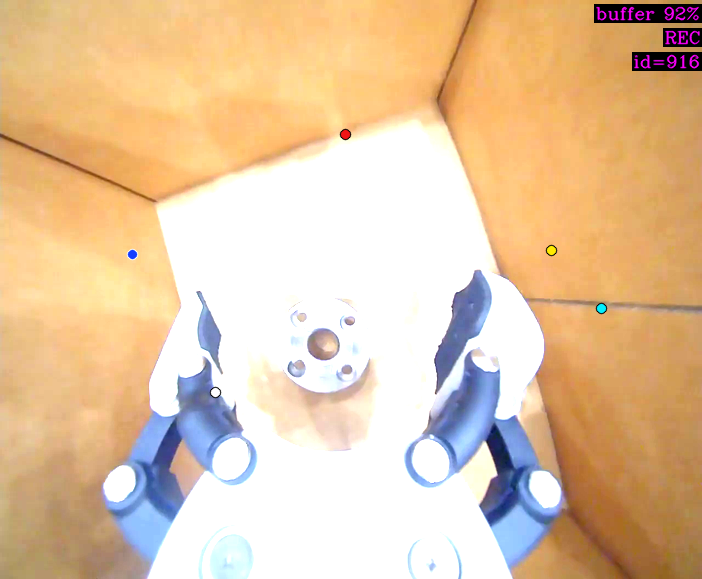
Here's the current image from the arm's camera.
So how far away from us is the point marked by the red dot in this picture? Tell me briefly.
It's about 6.9 inches away.

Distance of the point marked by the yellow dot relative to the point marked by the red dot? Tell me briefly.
Roughly 5.5 inches.

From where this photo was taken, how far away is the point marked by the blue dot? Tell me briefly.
Approximately 6.1 inches.

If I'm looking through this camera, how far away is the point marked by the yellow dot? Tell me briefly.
It's 4.6 inches away.

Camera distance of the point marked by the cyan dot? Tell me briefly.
I'd say 3.8 inches.

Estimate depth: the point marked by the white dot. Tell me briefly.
It's 3.1 inches away.

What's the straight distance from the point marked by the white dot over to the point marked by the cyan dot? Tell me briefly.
Roughly 5.7 inches in a straight line.

